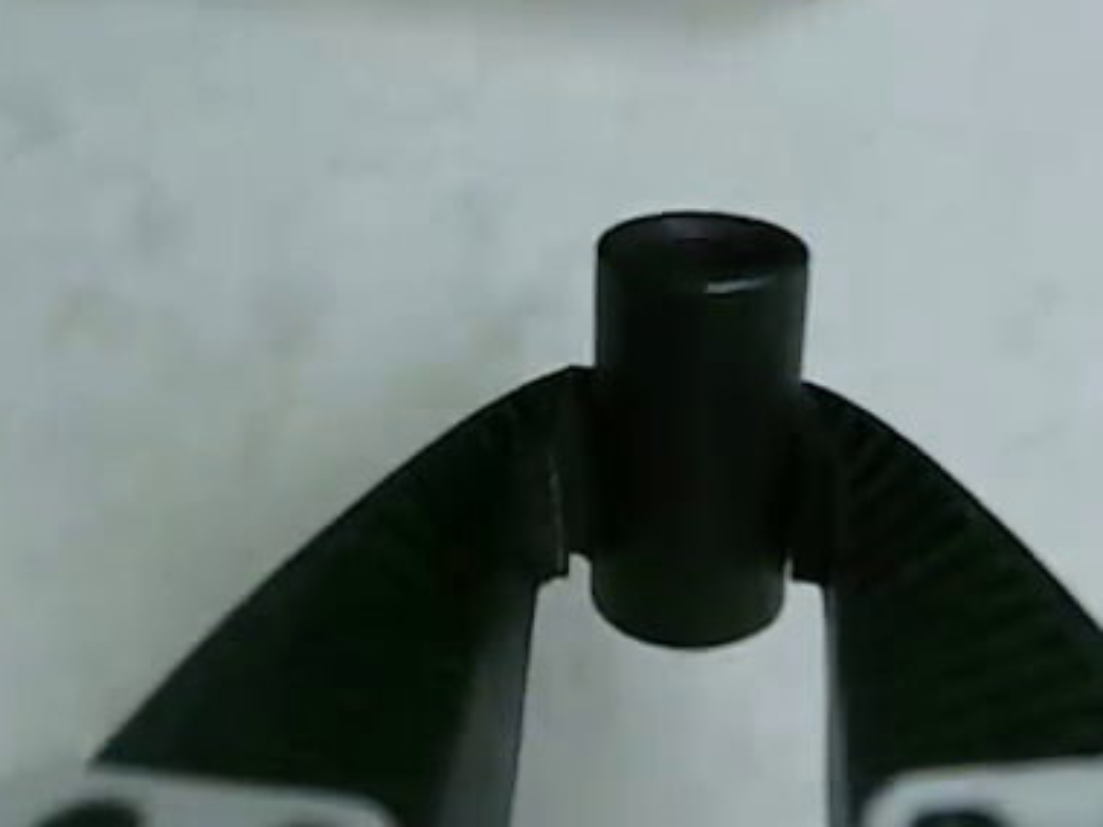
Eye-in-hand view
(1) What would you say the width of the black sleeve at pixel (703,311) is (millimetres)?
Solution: 18 mm.
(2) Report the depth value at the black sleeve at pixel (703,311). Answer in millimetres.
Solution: 115 mm.
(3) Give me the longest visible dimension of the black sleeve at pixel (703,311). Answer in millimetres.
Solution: 43 mm.
